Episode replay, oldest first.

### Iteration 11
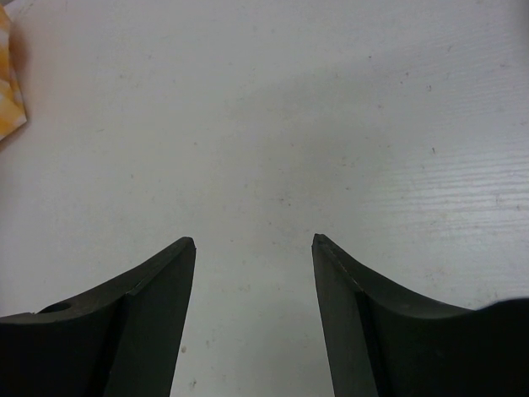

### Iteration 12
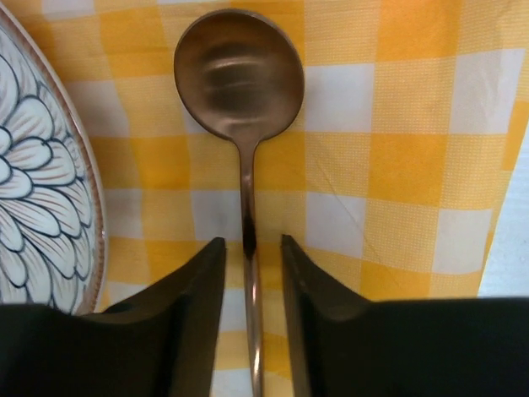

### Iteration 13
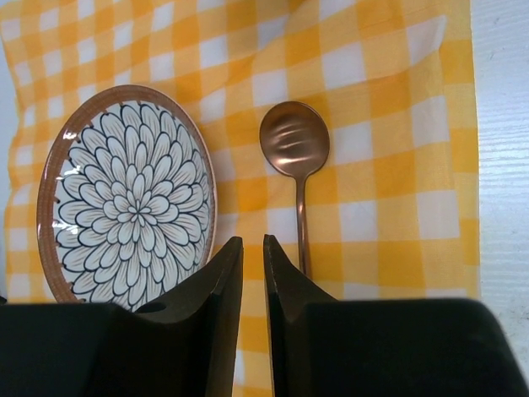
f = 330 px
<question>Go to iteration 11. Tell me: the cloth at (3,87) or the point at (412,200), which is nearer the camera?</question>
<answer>The point at (412,200) is nearer.</answer>
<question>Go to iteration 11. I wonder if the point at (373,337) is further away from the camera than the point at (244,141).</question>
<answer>nope</answer>
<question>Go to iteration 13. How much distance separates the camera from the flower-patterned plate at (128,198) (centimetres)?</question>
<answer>Somewhere near 29.7 centimeters.</answer>
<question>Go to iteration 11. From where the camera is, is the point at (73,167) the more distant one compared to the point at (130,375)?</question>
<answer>yep</answer>
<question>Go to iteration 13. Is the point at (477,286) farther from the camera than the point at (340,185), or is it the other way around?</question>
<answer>The point at (340,185) sits farther back.</answer>
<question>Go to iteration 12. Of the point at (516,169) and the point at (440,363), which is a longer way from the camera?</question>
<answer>The point at (516,169) is the farther one.</answer>
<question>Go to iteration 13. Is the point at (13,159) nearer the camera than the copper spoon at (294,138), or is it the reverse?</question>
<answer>The copper spoon at (294,138) sits closer.</answer>
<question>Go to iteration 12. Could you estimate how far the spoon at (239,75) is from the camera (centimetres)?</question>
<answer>Around 11.7 centimeters.</answer>
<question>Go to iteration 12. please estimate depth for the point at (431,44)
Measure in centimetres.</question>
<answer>Approximately 11.0 centimeters.</answer>
